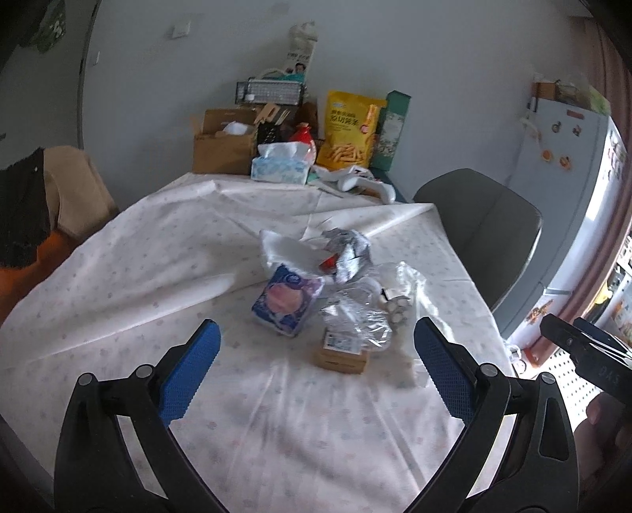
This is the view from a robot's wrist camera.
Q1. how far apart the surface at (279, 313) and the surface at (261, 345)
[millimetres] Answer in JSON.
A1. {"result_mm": 37}

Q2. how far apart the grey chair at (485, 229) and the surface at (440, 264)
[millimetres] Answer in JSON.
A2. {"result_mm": 379}

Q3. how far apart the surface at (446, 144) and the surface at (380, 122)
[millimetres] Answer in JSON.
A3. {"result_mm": 351}

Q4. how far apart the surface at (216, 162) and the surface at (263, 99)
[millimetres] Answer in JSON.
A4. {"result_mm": 390}

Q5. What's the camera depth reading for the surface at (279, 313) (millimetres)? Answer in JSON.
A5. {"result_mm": 234}

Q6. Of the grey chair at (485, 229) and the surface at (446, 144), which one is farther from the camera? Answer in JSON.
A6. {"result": "surface at (446, 144)"}

